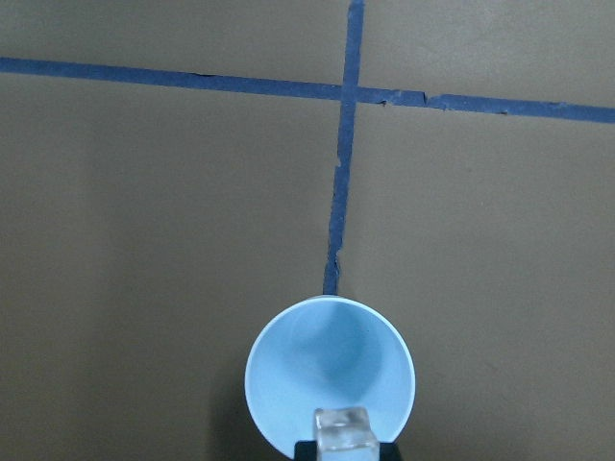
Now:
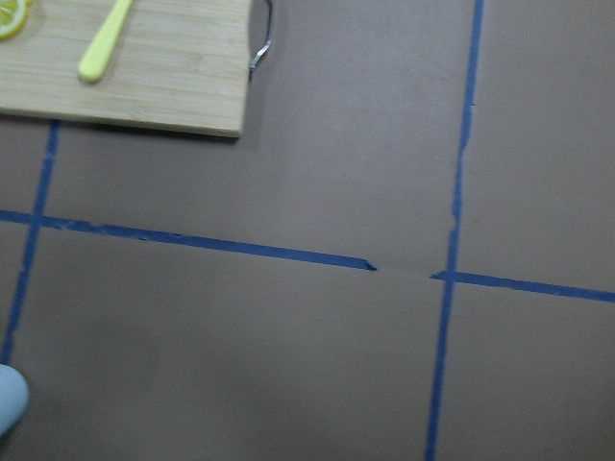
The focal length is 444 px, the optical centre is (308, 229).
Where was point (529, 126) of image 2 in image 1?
out of view
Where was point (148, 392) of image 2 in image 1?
[529, 330]
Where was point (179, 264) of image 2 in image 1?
[558, 147]
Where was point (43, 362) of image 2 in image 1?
[380, 292]
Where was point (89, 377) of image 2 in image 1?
[445, 312]
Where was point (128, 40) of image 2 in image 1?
out of view
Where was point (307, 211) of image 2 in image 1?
out of view
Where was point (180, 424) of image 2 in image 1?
[577, 375]
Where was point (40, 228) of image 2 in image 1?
[357, 104]
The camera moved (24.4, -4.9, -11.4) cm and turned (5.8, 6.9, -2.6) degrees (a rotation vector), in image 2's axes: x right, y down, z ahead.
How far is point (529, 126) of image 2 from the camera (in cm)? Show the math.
In image 1: out of view, so can't triangulate
Depth ≈ 46.2 cm
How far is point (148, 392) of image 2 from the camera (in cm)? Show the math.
In image 1: (529, 330)
Lens distortion: small
Without the rotation = (529, 330) rotated by (-5.8, -6.9, 2.6) degrees = (465, 381)
Shift in x = 465 - 148 = 317 px
Pixels from centre = 465 - 308 = 157 px
Depth = (focal length * move right - pixels from centre * move ahead) / shift = (444 * 24.4 - 157 * (-11.4)) / 317 = (10833.6 - (-1789.8)) / 317 = 12623.4 / 317 = 39.8 cm
